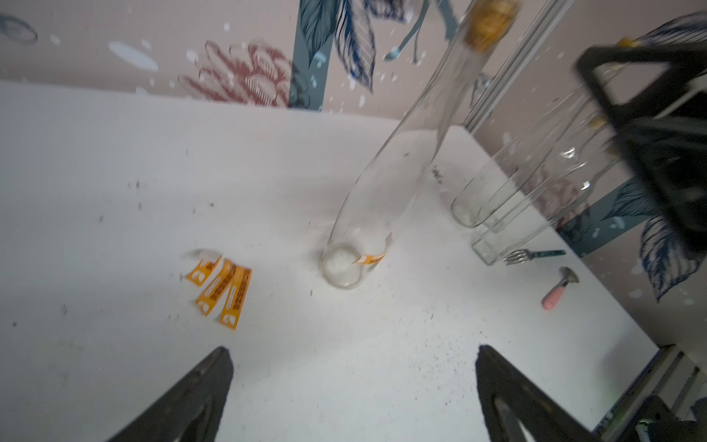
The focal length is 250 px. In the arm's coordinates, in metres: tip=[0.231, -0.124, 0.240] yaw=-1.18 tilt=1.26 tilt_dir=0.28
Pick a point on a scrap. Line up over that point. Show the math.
Scrap: pixel (373, 259)
Going straight down, the gripper lands at: (279, 428)
Gap right in the picture ≈ 0.069 m
Gap up in the picture ≈ 0.140 m
Picture right, in the arm's axes = (cos(yaw), sin(yaw)) = (cos(-1.18), sin(-1.18)) = (0.381, -0.925)
Picture up, in the arm's axes = (-sin(yaw), cos(yaw)) = (0.925, 0.381)
Move = gap right * picture right + gap up * picture up = 0.069 * (0.381, -0.925) + 0.140 * (0.925, 0.381) = (0.156, -0.010) m
Goal = tip + move = (0.231, -0.124) + (0.156, -0.010) = (0.387, -0.134) m
Distance to move = sqrt(0.156^2 + (-0.010)^2) = 0.156 m
Lined up before the move (within 0.02 m)? 0.156 >= 0.02, so no
